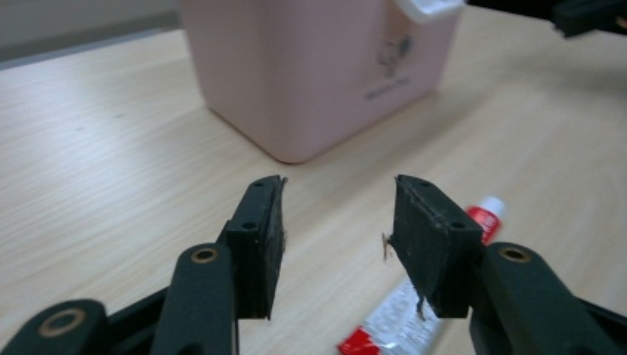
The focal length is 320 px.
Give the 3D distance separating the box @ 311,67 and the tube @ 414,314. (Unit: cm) Approx. 14.7 cm
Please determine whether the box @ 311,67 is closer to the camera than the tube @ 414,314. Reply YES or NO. NO
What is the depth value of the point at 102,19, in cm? Approx. 131.1 cm
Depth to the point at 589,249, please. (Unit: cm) Approx. 18.8 cm
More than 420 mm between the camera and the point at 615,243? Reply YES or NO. NO
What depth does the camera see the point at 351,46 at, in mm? Approx. 209 mm
